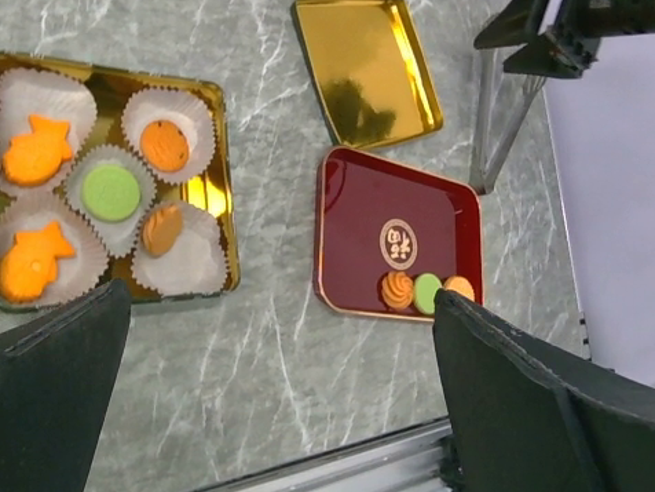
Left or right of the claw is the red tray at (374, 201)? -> right
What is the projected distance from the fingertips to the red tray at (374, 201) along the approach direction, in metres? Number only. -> 0.314
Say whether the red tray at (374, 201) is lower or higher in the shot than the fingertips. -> Higher.
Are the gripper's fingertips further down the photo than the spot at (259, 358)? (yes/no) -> No.
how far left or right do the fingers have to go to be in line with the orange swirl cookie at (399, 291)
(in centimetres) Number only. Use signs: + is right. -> +10.6
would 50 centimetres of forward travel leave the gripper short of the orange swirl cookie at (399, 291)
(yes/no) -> No.
